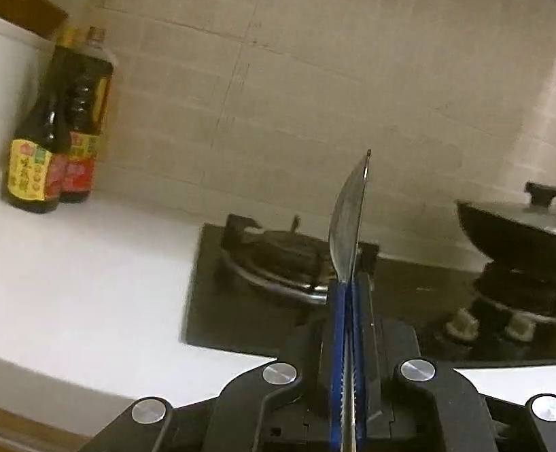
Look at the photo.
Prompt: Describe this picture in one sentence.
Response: A gripper's view of a kitchen shows a pale counter with a dark stove, a lidded pan on the right and two dark bottles on the left against a tiled wall.

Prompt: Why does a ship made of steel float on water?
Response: Its hollow shape displaces enough water for the upward push to balance its weight.

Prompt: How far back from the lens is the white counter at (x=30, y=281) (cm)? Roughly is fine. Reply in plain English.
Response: The depth is 37 centimeters.

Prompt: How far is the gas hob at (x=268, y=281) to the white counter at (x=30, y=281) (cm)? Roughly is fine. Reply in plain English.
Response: Roughly 29 centimeters in a straight line.

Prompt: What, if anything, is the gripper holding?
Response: It is holding a shiny metal utensil upright, seen nearly edge-on.

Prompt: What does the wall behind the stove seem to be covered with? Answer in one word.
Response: Tile

